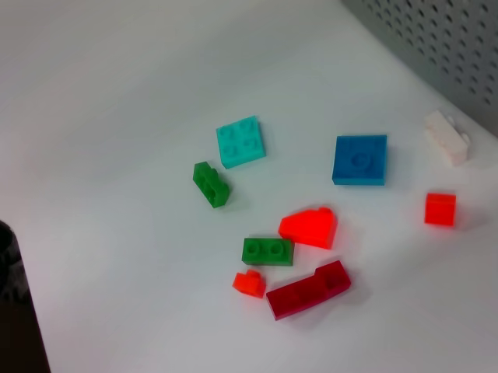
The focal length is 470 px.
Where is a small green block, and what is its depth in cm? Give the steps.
Location: (261, 252)
Opposite edges: (243, 251), (293, 252)
Size in pixels = sqrt((293 - 243)^2 + (252 - 251)^2) = 50 px
Real size: about 3.2 cm
Distance from the camera = focal length * real size / size in pixels = 470 * 3.2 / 50 = 30.1 cm
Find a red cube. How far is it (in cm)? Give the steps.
Location: (440, 205)
Opposite edges: (439, 225), (441, 194)
Size in pixels = sqrt((441 - 439)^2 + (225 - 194)^2) = 31 px
Real size: about 1.7 cm
Distance from the camera = focal length * real size / size in pixels = 470 * 1.7 / 31 = 25.8 cm
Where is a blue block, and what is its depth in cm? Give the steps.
Location: (360, 161)
Opposite edges: (335, 159), (386, 160)
Size in pixels = sqrt((386 - 335)^2 + (160 - 159)^2) = 51 px
Real size: about 3.2 cm
Distance from the camera = focal length * real size / size in pixels = 470 * 3.2 / 51 = 29.5 cm
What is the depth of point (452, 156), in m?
0.285
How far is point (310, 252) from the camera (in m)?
0.298
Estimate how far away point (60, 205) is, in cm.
38.6
